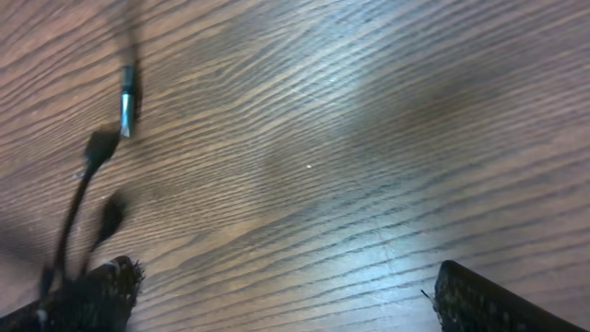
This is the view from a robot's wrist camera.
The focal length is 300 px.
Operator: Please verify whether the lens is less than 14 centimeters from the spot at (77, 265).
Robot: No.
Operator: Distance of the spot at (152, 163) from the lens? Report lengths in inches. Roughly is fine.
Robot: The spot at (152, 163) sits about 8 inches away.
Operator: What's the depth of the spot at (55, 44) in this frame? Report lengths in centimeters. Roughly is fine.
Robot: The depth is 19 centimeters.
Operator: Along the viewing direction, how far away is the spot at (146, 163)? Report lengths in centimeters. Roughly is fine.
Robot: About 20 centimeters from the camera.
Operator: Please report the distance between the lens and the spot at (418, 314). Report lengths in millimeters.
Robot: Depth: 180 millimeters.
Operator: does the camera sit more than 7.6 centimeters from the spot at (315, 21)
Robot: Yes.
